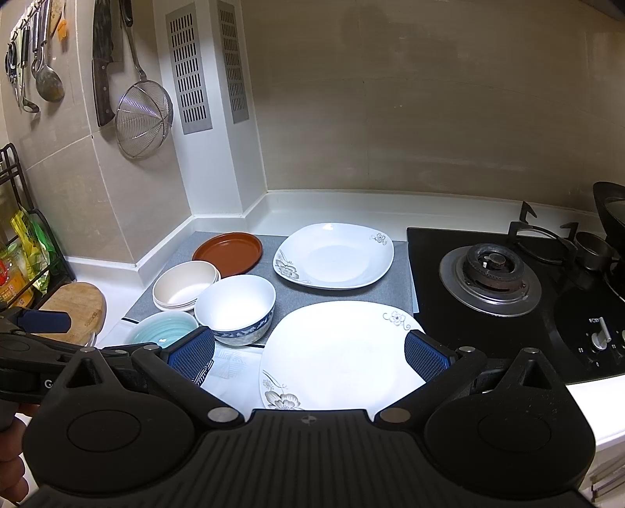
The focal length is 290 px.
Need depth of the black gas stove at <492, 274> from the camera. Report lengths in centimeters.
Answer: 40.8
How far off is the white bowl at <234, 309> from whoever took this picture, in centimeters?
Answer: 43.6
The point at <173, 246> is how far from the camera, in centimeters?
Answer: 60.7
